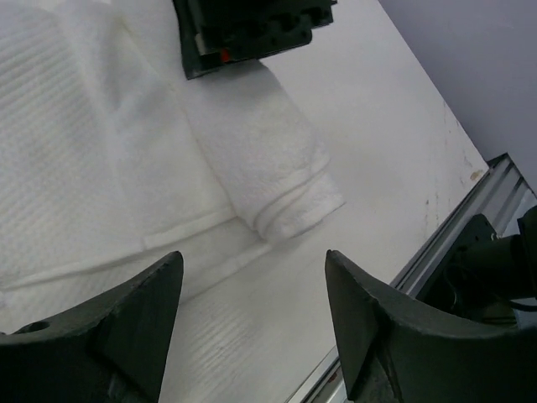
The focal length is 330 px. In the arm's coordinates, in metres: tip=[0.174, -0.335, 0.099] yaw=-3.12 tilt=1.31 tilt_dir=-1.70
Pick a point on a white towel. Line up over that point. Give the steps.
White towel: pixel (109, 180)
Where the gripper would land: (189, 292)
Error right in the image ≈ -0.062 m
Error up in the image ≈ 0.067 m
Image right, in the arm's axes = (cos(yaw), sin(yaw)) = (cos(-3.12), sin(-3.12)) = (-1.000, -0.022)
Image up, in the arm's axes = (-sin(yaw), cos(yaw)) = (0.022, -1.000)
Move = error right × image right + error up × image up = -0.062 × (-1.000, -0.022) + 0.067 × (0.022, -1.000) = (0.063, -0.066) m
Target = tip + move = (0.174, -0.335) + (0.063, -0.066) = (0.237, -0.401) m
Distance to move = √(0.063² + (-0.066)²) = 0.091 m
Lined up already (within 0.02 m)? 0.091 ≥ 0.02, so no
